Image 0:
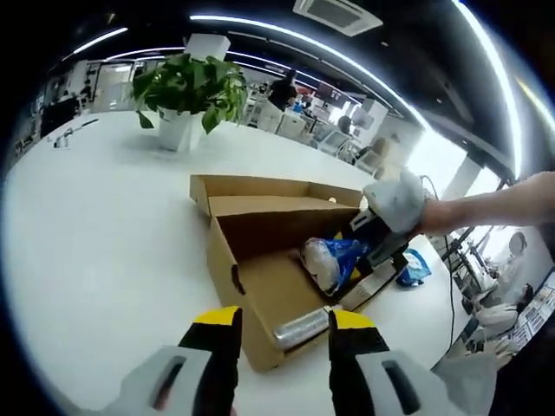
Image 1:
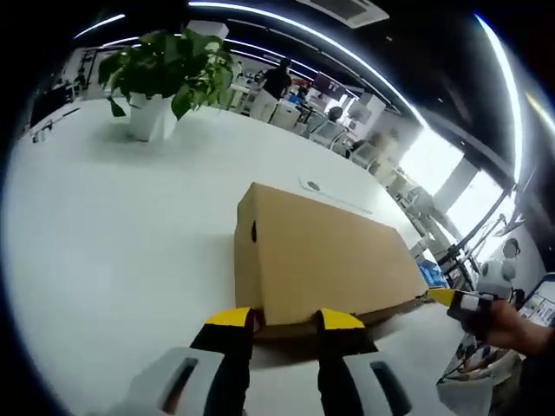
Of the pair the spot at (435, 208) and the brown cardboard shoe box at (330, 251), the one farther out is the spot at (435, 208).
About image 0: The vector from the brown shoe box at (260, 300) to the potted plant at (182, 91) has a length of 45 centimetres.
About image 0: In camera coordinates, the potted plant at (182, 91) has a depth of 28 centimetres.
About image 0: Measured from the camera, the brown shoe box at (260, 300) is 22 centimetres away.
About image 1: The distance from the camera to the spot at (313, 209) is 19 centimetres.
